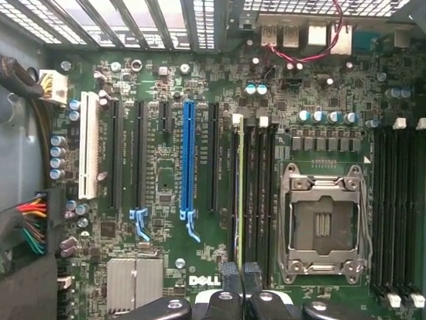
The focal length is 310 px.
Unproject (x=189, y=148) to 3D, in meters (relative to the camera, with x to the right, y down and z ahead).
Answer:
(-0.019, -0.010, 0.254)

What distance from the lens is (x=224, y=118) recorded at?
10.17 inches

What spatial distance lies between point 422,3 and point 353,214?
16.4 cm

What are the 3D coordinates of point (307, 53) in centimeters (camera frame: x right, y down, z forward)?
(7.9, -8.9, 24.9)

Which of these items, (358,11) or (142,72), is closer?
(358,11)

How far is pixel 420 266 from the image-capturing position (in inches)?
10.14

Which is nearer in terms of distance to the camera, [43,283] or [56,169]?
[43,283]

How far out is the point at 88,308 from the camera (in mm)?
259

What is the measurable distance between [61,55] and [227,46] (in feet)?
0.46

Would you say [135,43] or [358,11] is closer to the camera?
[358,11]

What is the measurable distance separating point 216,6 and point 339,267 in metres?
0.22

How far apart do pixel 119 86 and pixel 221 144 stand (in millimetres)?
98

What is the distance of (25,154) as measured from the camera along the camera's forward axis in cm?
23.7

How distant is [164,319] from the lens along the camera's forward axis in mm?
80

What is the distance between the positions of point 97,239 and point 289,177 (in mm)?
170

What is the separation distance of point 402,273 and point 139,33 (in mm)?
291

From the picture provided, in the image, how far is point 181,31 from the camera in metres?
0.22

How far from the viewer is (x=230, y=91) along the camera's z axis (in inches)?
10.20

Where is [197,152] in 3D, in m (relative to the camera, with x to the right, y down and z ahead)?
(-0.013, -0.007, 0.259)

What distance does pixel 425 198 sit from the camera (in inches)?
10.19

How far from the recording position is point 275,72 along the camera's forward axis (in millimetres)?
257
